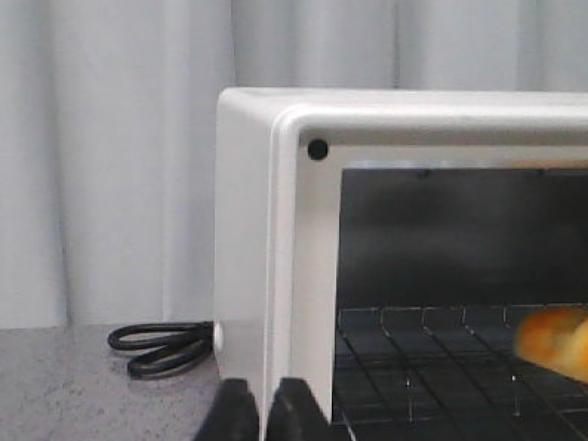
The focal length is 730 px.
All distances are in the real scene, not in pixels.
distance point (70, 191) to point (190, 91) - 13.5cm
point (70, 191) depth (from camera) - 61.1cm
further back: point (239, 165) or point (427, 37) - point (427, 37)
